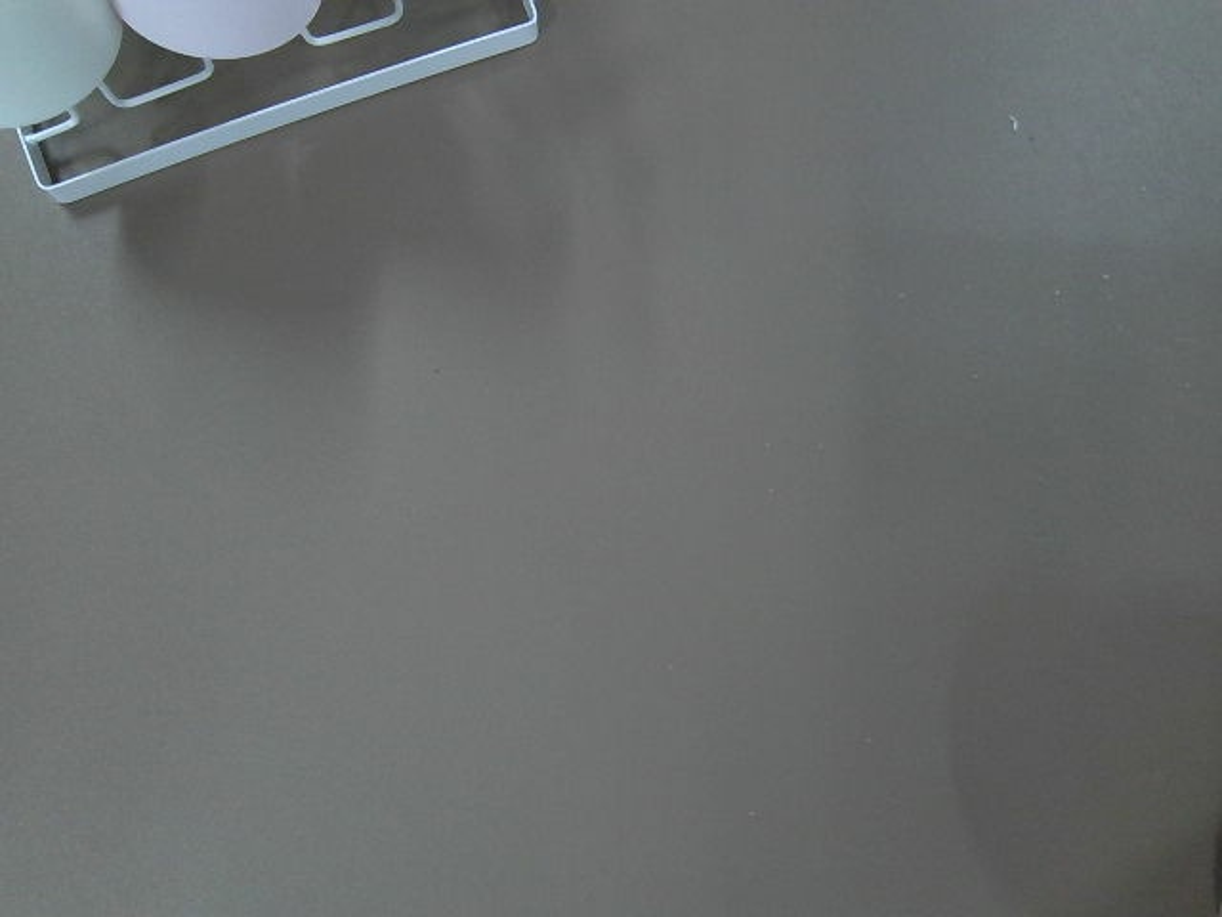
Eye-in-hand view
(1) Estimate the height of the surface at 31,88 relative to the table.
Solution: 0.095m
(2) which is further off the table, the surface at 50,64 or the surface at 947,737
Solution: the surface at 50,64
